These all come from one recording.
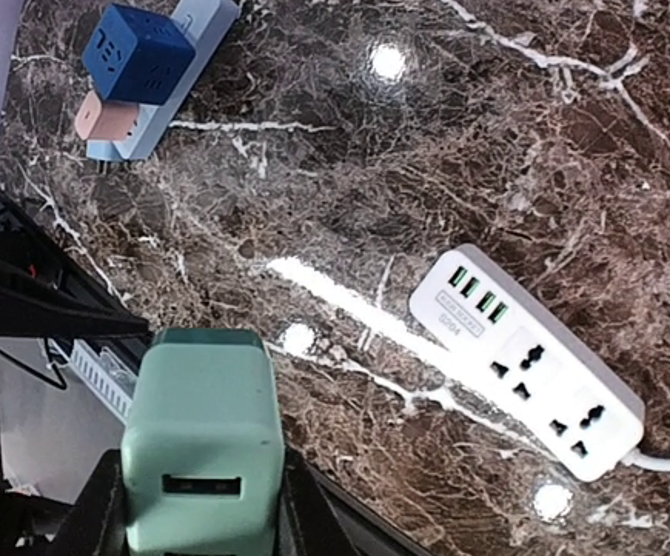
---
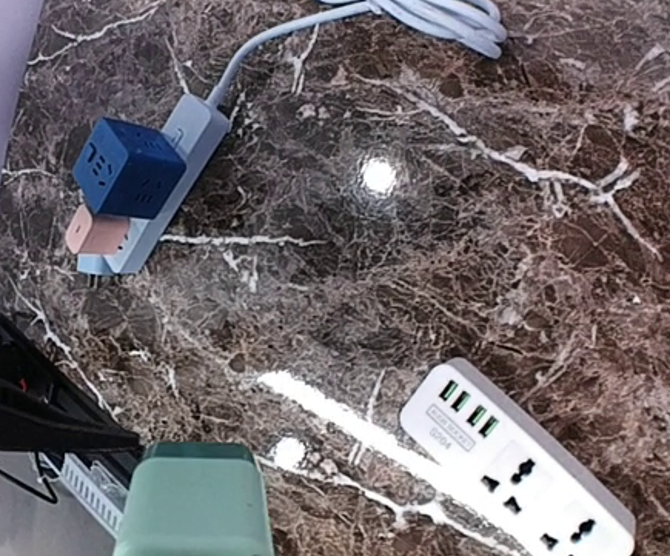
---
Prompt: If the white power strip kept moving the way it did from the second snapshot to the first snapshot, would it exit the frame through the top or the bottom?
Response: the top

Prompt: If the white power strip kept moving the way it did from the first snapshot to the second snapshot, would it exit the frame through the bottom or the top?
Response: the bottom

